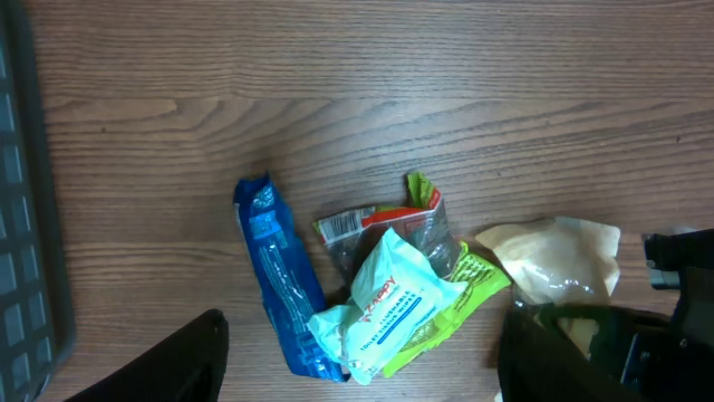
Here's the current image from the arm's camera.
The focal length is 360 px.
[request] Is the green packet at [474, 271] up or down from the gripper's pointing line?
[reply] Down.
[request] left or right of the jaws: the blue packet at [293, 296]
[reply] Left.
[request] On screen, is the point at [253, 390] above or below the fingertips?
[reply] Below.
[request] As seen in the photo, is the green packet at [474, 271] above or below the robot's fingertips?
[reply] Above.
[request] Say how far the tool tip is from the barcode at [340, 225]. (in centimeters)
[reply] Approximately 21 cm.
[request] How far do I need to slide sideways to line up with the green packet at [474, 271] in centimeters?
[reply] Right 11 cm.
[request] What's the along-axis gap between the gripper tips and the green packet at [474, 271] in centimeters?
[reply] Approximately 20 cm.
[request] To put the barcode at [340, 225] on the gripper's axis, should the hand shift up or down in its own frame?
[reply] Down.
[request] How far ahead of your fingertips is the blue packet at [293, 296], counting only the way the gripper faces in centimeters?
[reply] Approximately 16 cm.
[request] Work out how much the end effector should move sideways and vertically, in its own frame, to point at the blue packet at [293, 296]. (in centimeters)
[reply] Left 5 cm / down 13 cm.
